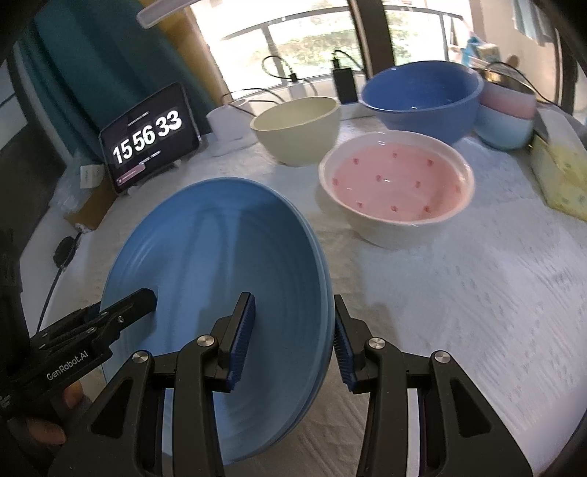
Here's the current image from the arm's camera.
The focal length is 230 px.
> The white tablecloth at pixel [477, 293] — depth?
12.1 centimetres
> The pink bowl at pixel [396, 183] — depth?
19.9 centimetres
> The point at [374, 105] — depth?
24.2 centimetres
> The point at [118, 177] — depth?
39.7 centimetres
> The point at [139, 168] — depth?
40.1 centimetres
